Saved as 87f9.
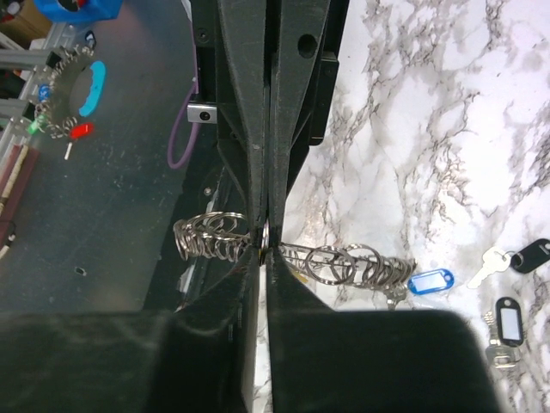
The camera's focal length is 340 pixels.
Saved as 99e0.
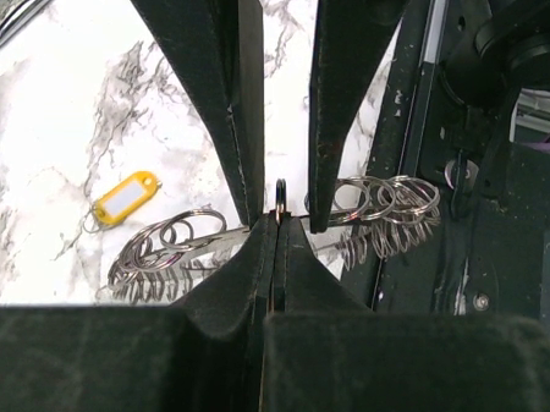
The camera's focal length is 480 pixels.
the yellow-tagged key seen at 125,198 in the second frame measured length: 0.053 m
